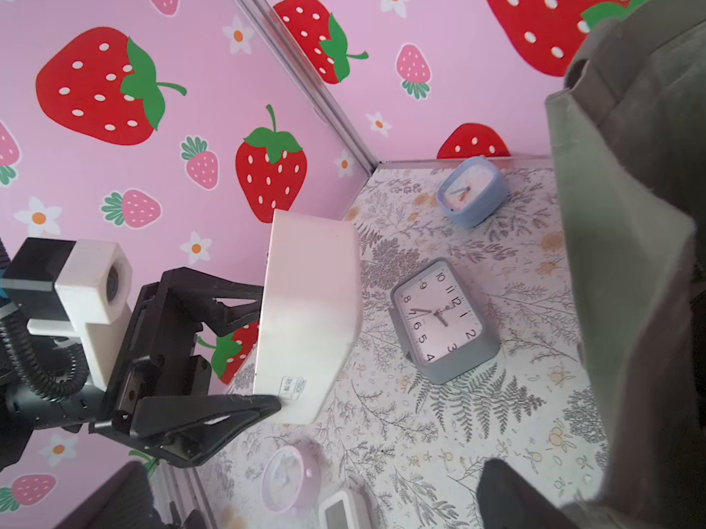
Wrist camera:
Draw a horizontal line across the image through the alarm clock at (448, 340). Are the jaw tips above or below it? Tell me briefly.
In the image, the jaw tips are below the alarm clock at (448, 340).
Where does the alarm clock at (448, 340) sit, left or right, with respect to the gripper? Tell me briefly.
Right, as far as I can tell.
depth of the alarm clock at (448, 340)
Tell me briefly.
Maybe 45.5cm.
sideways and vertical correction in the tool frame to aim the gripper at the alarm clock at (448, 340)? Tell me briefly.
The gripper should go 16.5cm right and 17.9cm down.
